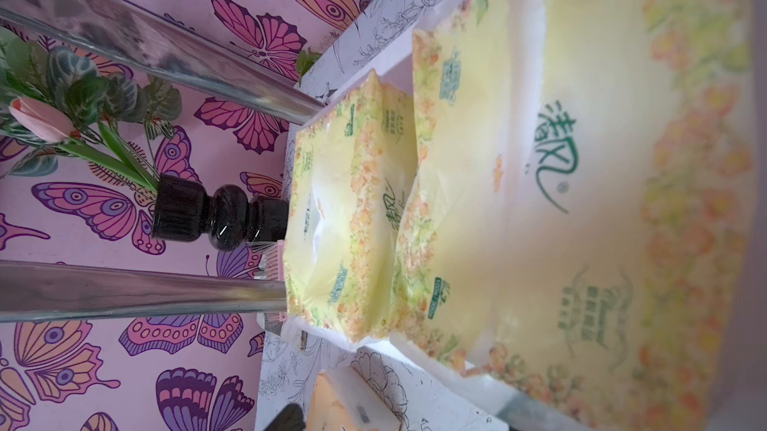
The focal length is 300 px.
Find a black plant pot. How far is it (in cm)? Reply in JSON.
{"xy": [233, 220], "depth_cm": 47.9}
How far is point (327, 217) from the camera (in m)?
0.16
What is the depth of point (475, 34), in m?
0.11
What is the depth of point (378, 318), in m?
0.13
